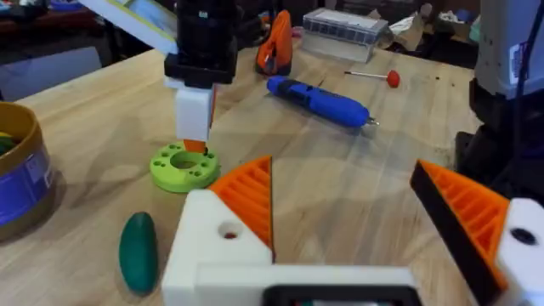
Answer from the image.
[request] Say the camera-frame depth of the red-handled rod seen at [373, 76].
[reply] Approx. 734 millimetres.
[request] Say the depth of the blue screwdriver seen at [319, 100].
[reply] Approx. 546 millimetres.
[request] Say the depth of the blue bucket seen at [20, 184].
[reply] Approx. 295 millimetres.
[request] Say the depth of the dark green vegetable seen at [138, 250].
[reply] Approx. 288 millimetres.
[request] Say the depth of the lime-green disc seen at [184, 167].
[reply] Approx. 425 millimetres.
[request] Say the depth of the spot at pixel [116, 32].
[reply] Approx. 2290 millimetres.
